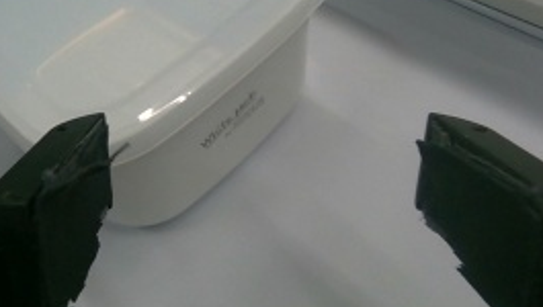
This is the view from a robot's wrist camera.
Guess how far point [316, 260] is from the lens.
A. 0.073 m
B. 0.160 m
B.
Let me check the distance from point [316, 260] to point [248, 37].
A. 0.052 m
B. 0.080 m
B.
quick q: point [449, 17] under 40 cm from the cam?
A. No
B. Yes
B.
